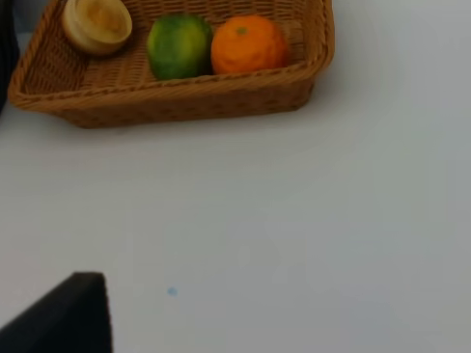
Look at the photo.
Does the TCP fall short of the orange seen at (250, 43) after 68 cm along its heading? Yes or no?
no
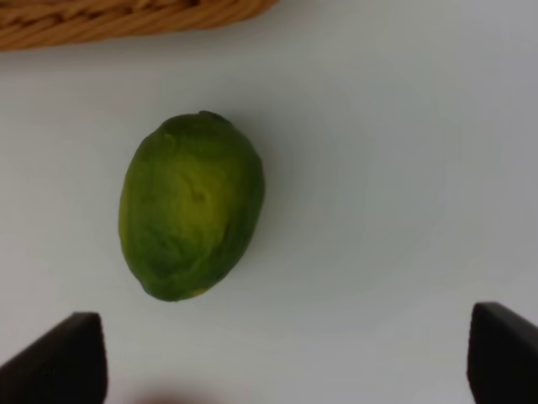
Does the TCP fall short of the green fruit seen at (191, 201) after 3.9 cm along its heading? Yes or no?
yes
